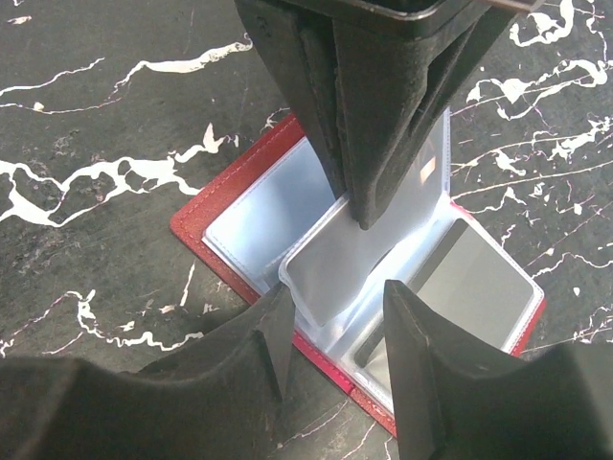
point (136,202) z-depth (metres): 0.171
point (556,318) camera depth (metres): 0.210
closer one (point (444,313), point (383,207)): point (383,207)
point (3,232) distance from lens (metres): 0.158
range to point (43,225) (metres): 0.161
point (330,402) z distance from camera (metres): 0.172
